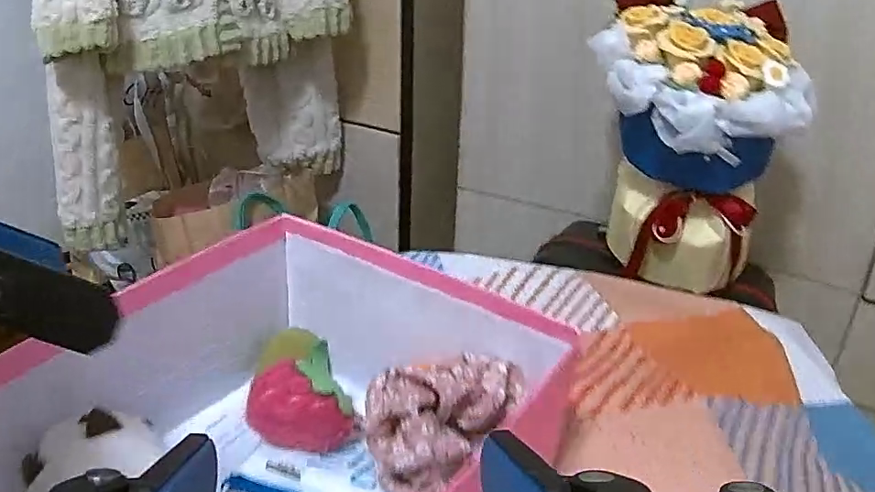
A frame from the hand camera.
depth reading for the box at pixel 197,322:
399 millimetres
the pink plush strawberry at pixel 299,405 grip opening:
56 millimetres
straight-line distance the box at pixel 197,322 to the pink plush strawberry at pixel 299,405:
85 millimetres
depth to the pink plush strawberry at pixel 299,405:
361 millimetres
